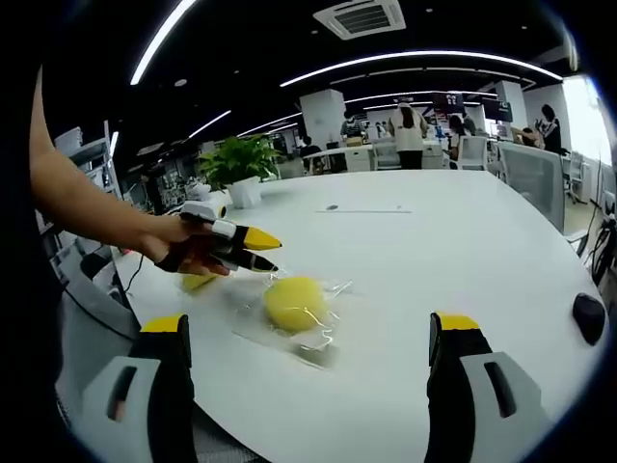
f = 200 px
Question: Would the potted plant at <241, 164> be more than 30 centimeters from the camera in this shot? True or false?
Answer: True.

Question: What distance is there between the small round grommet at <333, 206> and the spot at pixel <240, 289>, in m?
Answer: 0.412 meters.

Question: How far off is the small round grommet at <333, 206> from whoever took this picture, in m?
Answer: 0.658 meters.

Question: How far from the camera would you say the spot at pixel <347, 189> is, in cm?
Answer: 81.9 centimeters.

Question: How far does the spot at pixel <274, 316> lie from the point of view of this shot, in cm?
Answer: 25.3 centimeters.

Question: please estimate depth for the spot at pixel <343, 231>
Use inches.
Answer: 19.1 inches.

